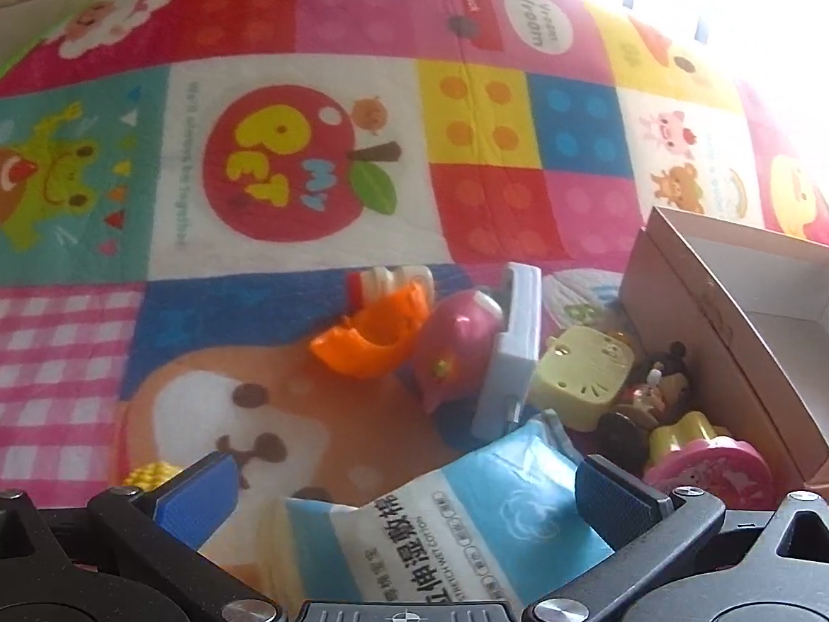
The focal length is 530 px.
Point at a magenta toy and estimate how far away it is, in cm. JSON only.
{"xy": [453, 352], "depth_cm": 21.3}
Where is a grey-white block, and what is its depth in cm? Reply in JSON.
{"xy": [509, 352], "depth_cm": 20.1}
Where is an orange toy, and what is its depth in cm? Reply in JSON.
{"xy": [375, 331], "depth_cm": 24.8}
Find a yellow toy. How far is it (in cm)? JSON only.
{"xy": [580, 377], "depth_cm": 22.5}
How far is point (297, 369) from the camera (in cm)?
25.3
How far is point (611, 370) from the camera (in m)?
0.230
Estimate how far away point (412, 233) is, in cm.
37.1
